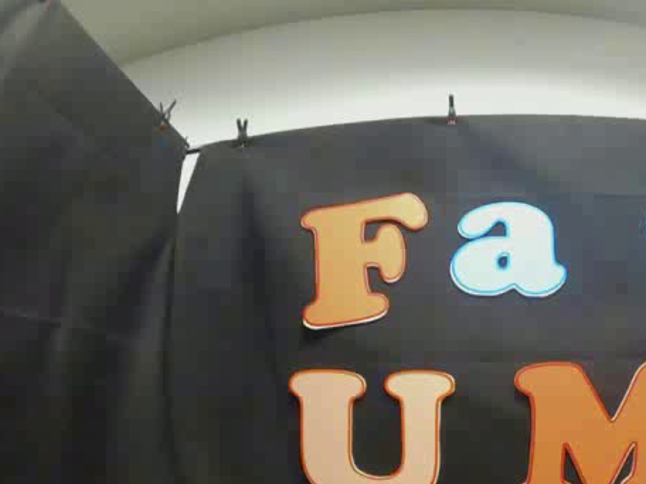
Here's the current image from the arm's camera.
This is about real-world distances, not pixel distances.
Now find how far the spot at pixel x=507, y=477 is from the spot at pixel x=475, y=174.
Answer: 76.5 cm
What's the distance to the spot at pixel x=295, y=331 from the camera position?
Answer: 97.5 cm
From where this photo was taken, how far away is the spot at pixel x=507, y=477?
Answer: 66.6 cm
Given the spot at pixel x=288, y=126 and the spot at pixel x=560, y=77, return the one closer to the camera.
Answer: the spot at pixel x=288, y=126
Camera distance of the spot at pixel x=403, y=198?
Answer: 105.2 cm
